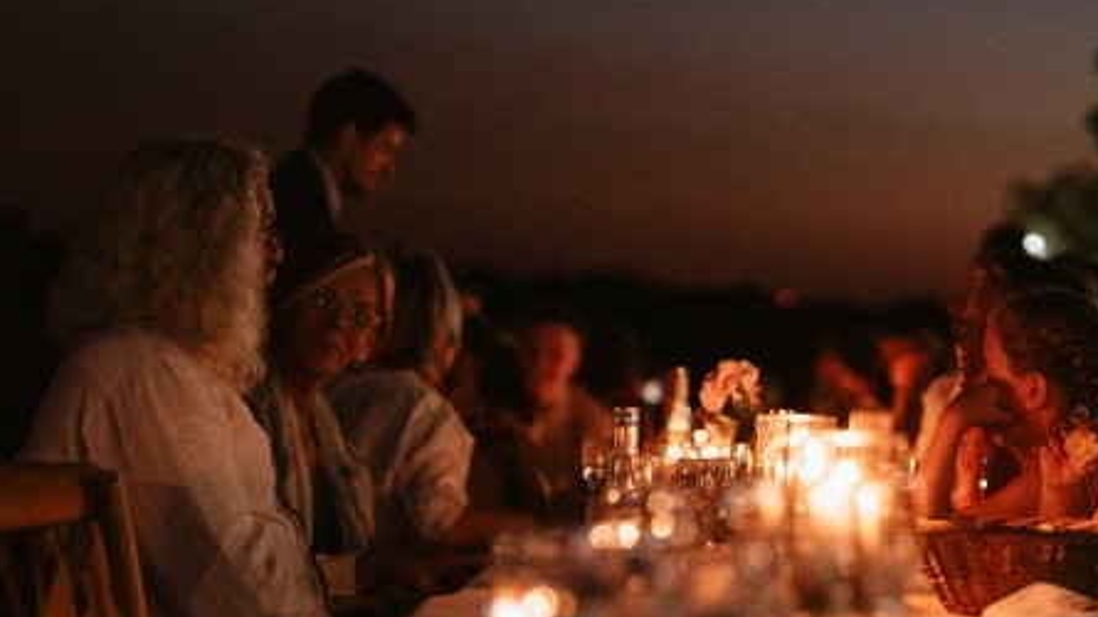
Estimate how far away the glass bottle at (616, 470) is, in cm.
394.7
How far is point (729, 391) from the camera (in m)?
5.504
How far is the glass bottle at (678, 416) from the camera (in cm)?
507.4
